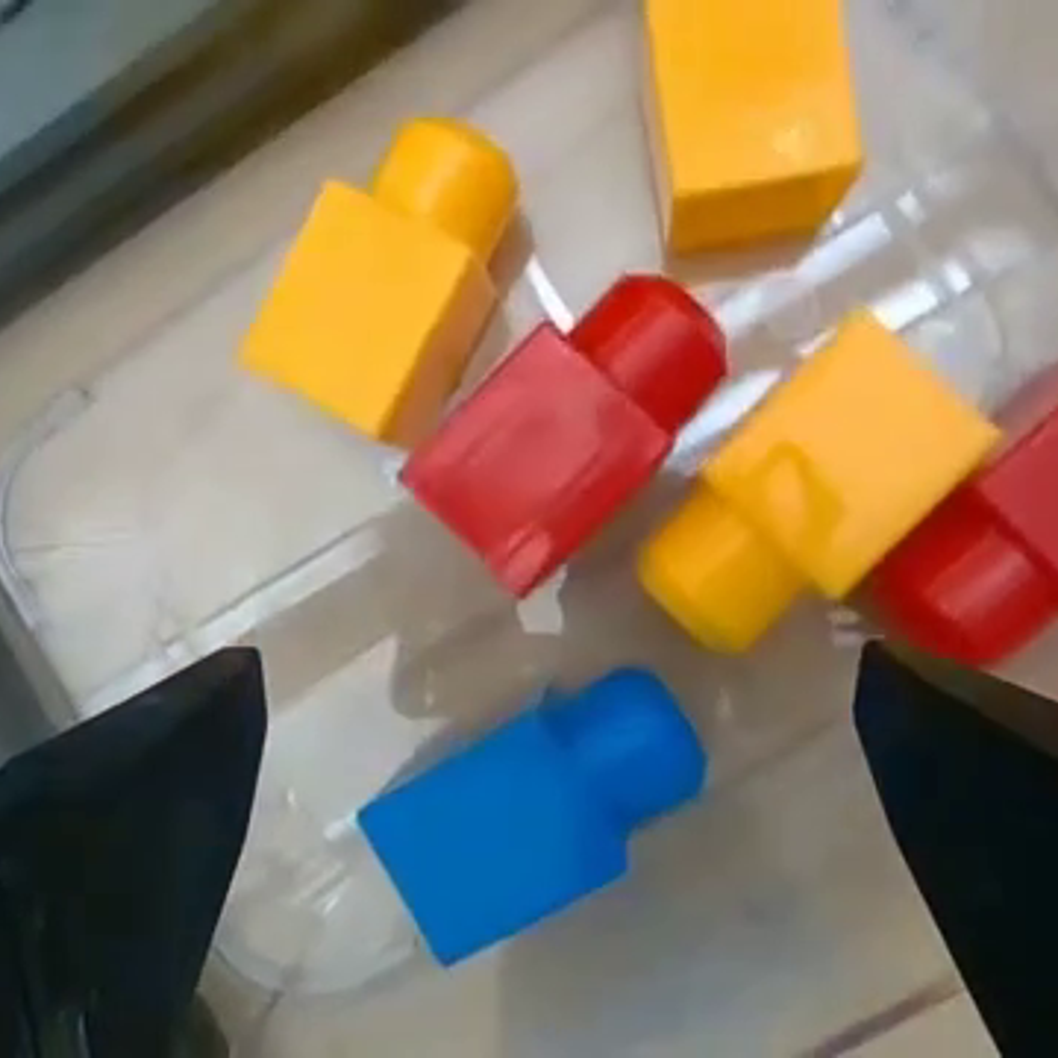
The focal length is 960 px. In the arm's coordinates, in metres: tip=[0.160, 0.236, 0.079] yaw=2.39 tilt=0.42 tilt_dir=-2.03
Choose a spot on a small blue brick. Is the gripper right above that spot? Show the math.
Small blue brick: pixel (539, 809)
Spot straight below the gripper: (573, 654)
Error right in the picture: about -0.006 m
Error up in the picture: about -0.026 m
Picture right, in the arm's axes = (cos(yaw), sin(yaw)) = (cos(2.39), sin(2.39)) = (-0.731, 0.683)
Picture up, in the arm's axes = (-sin(yaw), cos(yaw)) = (-0.683, -0.731)
Move = error right * picture right + error up * picture up = -0.006 * (-0.731, 0.683) + (-0.026) * (-0.683, -0.731) = (0.022, 0.015) m
Goal = tip + move = (0.160, 0.236) + (0.022, 0.015) = (0.182, 0.251) m
Length of the move = sqrt(0.022^2 + 0.015^2) = 0.027 m
Lined up (within 0.02 m)? 0.027 >= 0.02, so no
